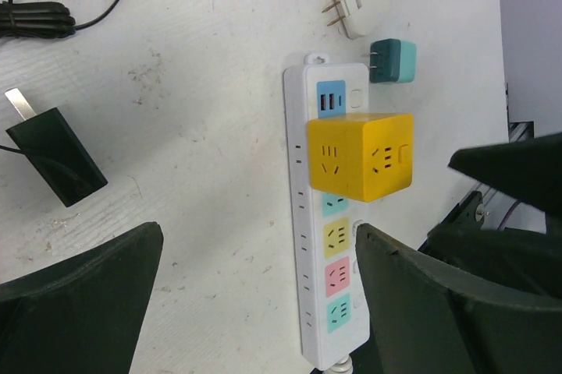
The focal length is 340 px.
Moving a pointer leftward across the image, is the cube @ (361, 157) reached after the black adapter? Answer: No.
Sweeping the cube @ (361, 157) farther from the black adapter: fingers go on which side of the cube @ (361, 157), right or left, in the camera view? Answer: Left.
